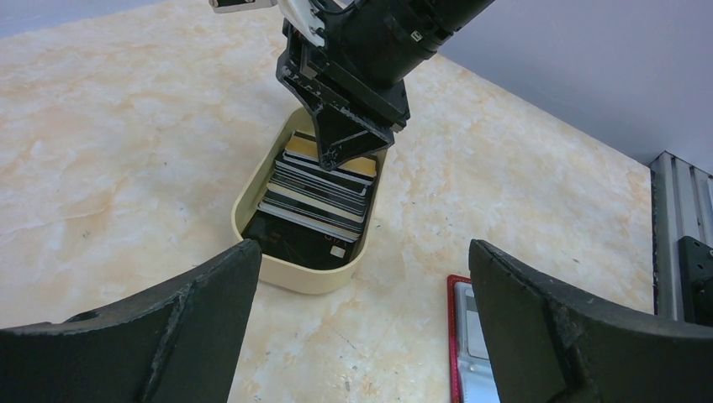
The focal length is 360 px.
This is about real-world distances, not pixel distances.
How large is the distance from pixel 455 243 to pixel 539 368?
0.266m

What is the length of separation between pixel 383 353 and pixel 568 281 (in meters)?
0.213

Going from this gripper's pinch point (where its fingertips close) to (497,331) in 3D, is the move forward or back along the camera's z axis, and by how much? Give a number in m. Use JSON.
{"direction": "back", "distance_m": 0.032}

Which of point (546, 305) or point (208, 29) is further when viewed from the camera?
point (208, 29)

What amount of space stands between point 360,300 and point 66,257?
21.2 cm

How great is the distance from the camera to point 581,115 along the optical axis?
24.73 inches

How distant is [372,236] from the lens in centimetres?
33.2

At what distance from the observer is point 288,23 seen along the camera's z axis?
23.8 cm

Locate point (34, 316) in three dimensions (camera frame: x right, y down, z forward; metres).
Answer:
(-0.204, 0.072, 0.224)

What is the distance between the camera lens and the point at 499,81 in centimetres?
66.3

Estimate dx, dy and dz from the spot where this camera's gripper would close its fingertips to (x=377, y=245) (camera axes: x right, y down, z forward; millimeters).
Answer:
(14, 20, 178)

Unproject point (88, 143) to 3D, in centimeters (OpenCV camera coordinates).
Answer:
(-24.2, -5.2, 31.7)

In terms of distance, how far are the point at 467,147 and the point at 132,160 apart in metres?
0.367

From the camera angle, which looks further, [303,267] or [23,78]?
[23,78]

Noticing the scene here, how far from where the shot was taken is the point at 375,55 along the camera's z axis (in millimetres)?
228

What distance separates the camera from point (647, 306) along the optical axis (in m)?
0.363

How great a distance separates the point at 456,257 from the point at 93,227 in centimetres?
30.1

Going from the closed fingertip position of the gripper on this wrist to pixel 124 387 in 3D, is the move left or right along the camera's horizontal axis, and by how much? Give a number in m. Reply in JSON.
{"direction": "left", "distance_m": 0.044}

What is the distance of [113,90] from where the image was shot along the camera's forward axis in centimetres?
36.6

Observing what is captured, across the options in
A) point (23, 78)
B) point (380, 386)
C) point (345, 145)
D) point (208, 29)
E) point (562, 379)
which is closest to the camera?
point (562, 379)

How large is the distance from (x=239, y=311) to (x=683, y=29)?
68.1 centimetres

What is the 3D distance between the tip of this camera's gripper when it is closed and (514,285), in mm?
64

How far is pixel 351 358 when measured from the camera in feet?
0.844

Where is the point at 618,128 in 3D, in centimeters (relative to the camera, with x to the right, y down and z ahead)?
(43.4, -12.5, 61.0)

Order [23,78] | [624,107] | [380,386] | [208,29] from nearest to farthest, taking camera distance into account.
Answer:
[380,386], [23,78], [208,29], [624,107]

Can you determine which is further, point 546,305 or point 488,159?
point 488,159

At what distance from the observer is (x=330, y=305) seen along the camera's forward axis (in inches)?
10.97
